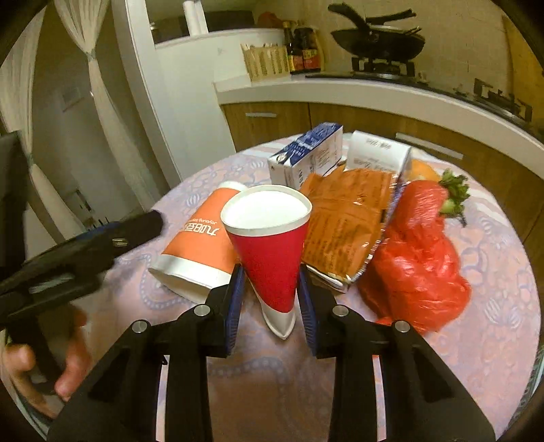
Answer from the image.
Between pixel (x=164, y=262) and the orange foil packet near (x=346, y=217), what's the distance? About 14.3 cm.
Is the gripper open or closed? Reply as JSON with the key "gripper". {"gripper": "partly open, with its fingers apart"}
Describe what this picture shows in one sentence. Black gripper fingers are at a red and white cup-like object above a speckled pinkish counter, with colourful packages behind it and a dark wok in the background.
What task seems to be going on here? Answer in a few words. Picking up or moving an item
